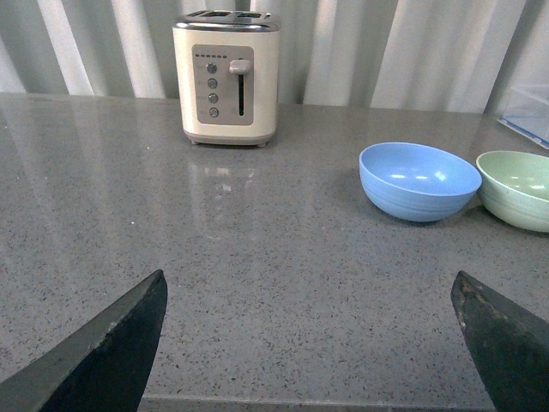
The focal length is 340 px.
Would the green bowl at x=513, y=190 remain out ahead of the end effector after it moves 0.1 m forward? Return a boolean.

true

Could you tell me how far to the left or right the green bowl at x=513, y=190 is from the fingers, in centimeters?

It's 24.0 cm right.

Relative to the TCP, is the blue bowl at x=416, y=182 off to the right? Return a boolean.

true

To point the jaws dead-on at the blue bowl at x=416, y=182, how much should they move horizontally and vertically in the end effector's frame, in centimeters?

It's 17.6 cm right and 12.0 cm down in the gripper's frame.

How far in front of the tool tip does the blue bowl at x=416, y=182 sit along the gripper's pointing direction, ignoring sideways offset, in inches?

Around 12.7 in forward.

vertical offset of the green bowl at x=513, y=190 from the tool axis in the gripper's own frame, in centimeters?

Move 8.9 cm down.

